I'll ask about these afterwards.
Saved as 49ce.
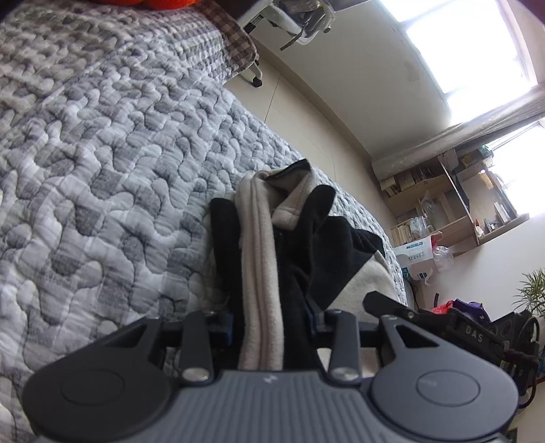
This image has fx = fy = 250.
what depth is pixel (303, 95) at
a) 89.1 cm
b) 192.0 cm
b) 192.0 cm
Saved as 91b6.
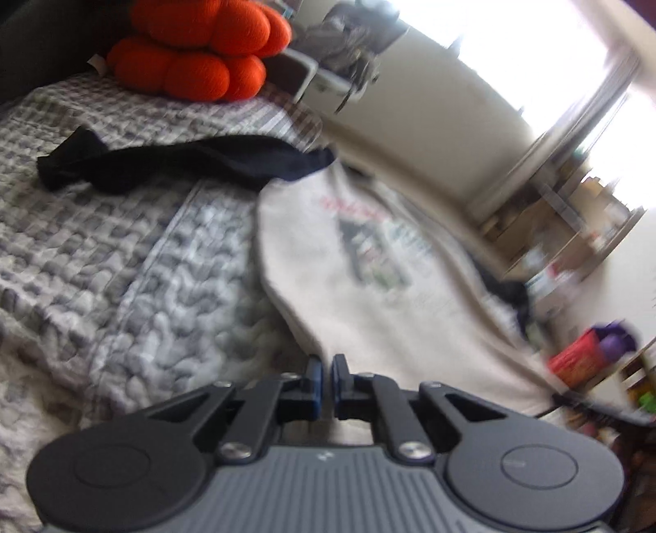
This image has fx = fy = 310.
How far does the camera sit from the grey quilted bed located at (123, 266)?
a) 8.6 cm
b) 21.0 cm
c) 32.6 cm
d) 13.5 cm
b) 21.0 cm
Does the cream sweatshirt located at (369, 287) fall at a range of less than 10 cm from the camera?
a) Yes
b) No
b) No
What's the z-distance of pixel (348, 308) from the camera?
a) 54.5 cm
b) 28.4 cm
b) 28.4 cm
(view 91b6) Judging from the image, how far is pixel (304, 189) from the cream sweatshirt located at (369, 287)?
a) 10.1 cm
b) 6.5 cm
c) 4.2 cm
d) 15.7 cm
d) 15.7 cm
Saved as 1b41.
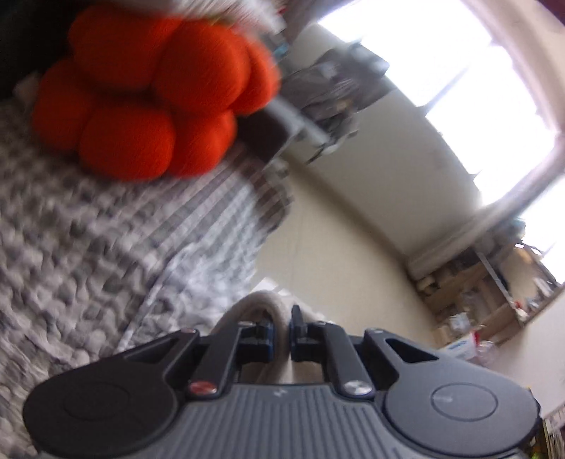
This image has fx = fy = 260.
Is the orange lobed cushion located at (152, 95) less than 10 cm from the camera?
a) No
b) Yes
a) No
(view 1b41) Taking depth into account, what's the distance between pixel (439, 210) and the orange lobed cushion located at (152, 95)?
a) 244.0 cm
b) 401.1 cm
a) 244.0 cm
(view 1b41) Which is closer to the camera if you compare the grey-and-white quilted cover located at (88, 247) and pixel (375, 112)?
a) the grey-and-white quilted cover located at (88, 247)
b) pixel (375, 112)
a) the grey-and-white quilted cover located at (88, 247)
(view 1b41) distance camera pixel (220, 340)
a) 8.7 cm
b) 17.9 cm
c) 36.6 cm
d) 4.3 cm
a) 8.7 cm
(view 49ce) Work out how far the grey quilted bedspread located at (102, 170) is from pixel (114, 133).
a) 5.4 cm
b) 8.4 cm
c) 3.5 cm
c) 3.5 cm
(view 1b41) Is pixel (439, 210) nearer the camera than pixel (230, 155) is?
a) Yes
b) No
b) No
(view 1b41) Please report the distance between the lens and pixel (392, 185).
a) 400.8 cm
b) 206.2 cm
b) 206.2 cm
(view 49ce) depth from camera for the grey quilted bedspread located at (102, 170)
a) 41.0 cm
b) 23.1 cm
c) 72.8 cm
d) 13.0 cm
d) 13.0 cm
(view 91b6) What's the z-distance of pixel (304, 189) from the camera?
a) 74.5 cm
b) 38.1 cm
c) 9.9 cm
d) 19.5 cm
b) 38.1 cm
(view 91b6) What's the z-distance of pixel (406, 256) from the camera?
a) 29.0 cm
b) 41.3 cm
b) 41.3 cm
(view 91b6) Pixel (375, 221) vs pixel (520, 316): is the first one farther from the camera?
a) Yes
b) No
b) No
